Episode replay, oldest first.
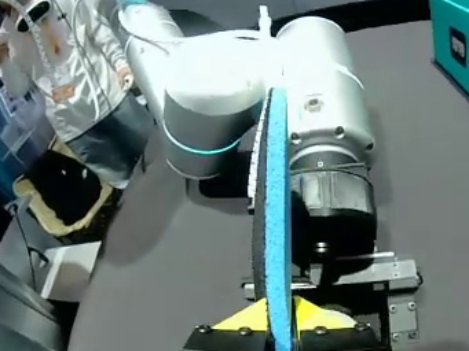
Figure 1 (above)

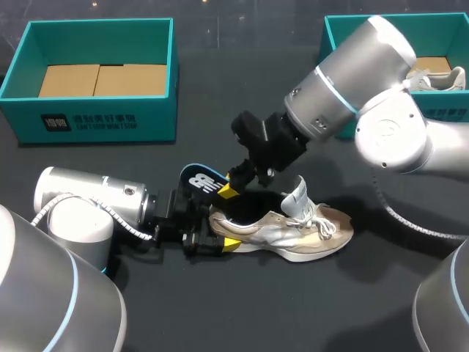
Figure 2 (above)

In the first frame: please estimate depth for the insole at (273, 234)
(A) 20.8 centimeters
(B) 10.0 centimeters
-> B
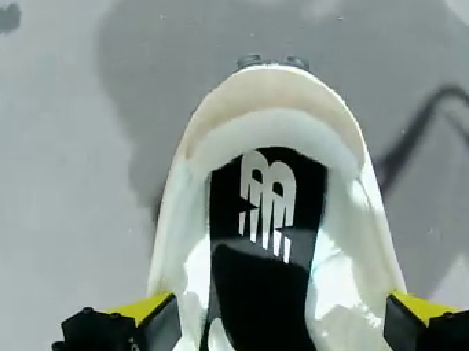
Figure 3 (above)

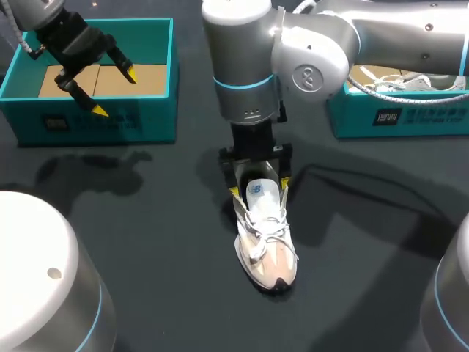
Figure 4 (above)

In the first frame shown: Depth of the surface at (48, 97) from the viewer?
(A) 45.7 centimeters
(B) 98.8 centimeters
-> B
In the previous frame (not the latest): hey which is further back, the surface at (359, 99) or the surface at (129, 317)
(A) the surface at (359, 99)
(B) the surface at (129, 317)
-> A
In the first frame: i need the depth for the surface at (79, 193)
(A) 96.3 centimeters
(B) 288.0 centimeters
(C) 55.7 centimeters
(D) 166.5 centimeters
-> D
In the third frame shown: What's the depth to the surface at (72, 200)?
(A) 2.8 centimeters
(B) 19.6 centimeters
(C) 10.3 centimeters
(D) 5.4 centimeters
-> B
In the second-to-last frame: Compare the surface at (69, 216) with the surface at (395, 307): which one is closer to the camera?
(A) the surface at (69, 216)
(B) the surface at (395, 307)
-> B
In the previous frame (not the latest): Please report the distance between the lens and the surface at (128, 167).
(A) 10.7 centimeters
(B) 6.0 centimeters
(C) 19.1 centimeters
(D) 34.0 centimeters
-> C
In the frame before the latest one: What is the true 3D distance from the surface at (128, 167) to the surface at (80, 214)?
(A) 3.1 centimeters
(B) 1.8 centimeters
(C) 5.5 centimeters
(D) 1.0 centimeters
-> C
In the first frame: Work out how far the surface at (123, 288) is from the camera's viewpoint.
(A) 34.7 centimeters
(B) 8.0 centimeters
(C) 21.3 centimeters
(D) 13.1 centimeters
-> A
